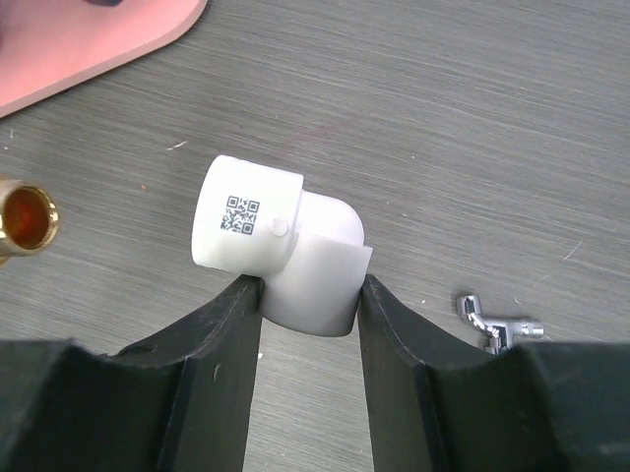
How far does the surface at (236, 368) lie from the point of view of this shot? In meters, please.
~0.099 meters

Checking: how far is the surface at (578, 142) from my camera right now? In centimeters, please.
~40.8 centimeters

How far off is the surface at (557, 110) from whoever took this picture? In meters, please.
~0.413 meters

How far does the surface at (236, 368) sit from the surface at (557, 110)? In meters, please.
~0.455 meters

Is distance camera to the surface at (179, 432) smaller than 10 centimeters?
yes

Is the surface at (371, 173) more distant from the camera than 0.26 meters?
yes

